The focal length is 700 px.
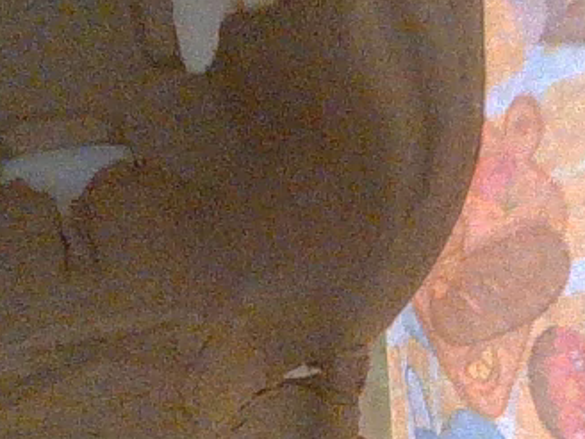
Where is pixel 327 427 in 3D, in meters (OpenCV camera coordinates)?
(0.005, 0.032, 0.104)

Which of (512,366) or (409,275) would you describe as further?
(512,366)

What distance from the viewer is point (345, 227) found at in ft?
0.354

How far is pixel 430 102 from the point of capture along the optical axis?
106mm

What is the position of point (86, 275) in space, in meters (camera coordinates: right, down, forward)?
(-0.029, 0.008, 0.100)

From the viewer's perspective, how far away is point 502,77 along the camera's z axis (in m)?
0.138

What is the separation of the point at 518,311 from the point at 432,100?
0.066 metres

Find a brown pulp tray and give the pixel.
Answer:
(82, 215)

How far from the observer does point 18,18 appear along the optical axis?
0.100 metres

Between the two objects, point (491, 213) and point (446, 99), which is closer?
point (446, 99)

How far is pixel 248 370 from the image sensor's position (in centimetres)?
10.7

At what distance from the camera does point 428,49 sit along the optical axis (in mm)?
104

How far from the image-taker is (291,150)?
0.354 ft

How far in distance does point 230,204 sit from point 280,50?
0.078 feet

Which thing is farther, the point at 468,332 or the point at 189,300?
the point at 468,332

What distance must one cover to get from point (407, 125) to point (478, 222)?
0.157 feet

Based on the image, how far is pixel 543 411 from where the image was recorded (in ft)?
0.529
